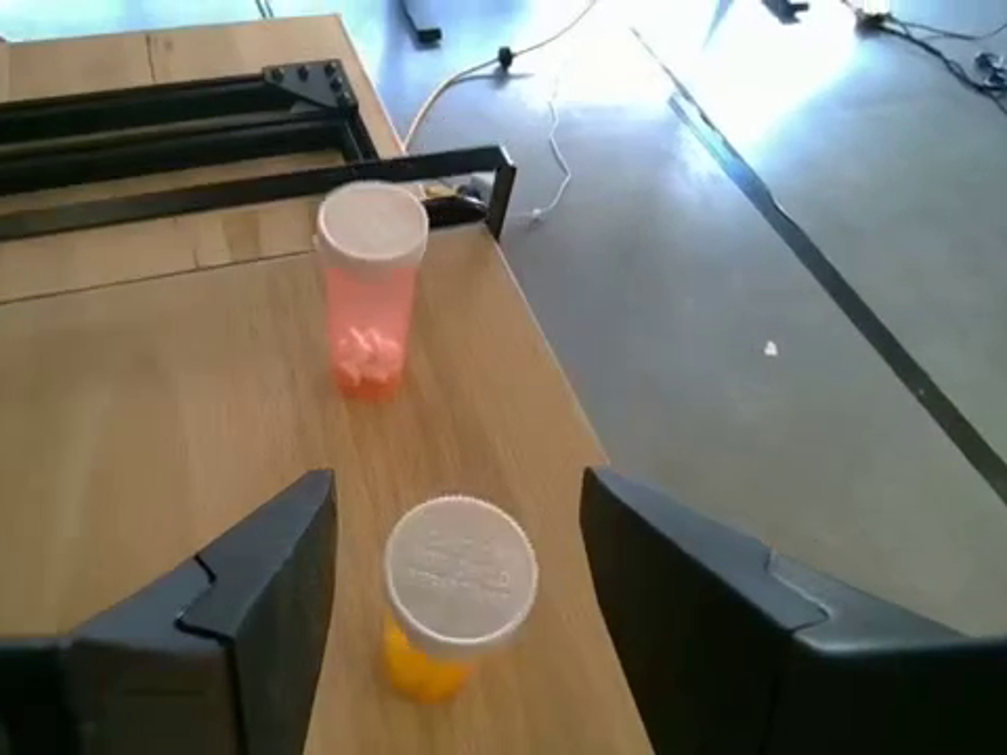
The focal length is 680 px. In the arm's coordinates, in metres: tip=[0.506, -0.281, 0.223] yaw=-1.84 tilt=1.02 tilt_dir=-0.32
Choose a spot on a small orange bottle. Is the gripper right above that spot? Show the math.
Small orange bottle: at (439, 615)
Spot straight below the gripper: (463, 523)
Gap right in the picture ≈ -0.004 m
Gap up in the picture ≈ -0.016 m
Picture right, in the arm's axes = (cos(yaw), sin(yaw)) = (cos(-1.84), sin(-1.84)) = (-0.266, -0.964)
Picture up, in the arm's axes = (-sin(yaw), cos(yaw)) = (0.964, -0.266)
Move = gap right × picture right + gap up × picture up = -0.004 × (-0.266, -0.964) + (-0.016) × (0.964, -0.266) = (-0.014, 0.008) m
Goal = tip + move = (0.506, -0.281) + (-0.014, 0.008) = (0.492, -0.273) m
Distance to move = √((-0.014)² + 0.008²) = 0.016 m
Lined up (within 0.02 m)? 0.016 < 0.02, so yes
